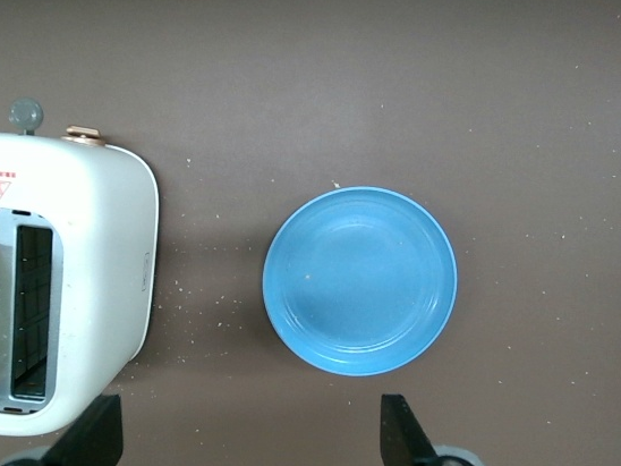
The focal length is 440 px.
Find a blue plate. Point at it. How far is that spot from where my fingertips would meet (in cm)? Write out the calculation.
Where the fingertips would meet: pixel (252, 403), depth ≈ 16.4 cm
Blue plate: pixel (358, 281), depth ≈ 46.7 cm
Forward = object depth - fingertip depth = 46.7 - 16.4 = 30.3 cm
Right of the fingertips ≈ 9.4 cm
Down from the fingertips ≈ -1.5 cm
Distance = sqrt(forward^2 + right^2 + down^2) = sqrt(30.3^2 + 9.4^2 + (-1.5)^2) = 31.8 cm
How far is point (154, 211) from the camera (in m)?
0.44
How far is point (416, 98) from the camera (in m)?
0.45
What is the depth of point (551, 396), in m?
0.49
